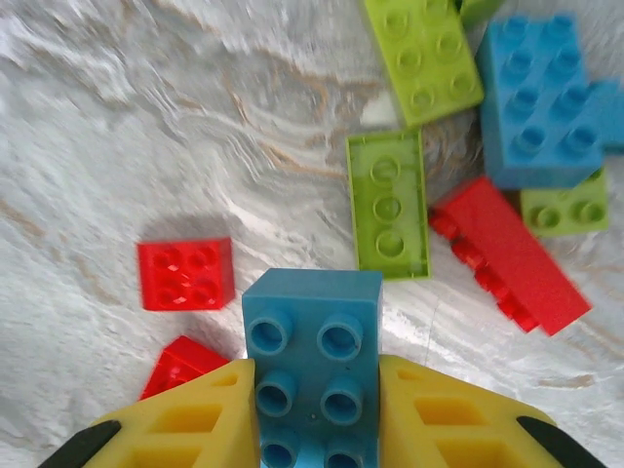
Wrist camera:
What's the distance from my viewpoint to the point at (x=191, y=414)?
Answer: approximately 2.8 inches
How far back from the lens is the point at (x=380, y=318)?
Answer: approximately 3.6 inches
What's the camera's distance to the point at (x=367, y=363)?
Answer: approximately 3.3 inches
The point at (x=388, y=291) — depth?
Answer: approximately 7.1 inches
Can you tell how far the point at (x=253, y=162) is from the camera?
Answer: approximately 7.1 inches
Need depth of the point at (x=415, y=399) from the camera.
Answer: approximately 2.7 inches
1.9 inches: is the point at (x=381, y=411) farther than that from the camera? Yes or no?
Answer: yes
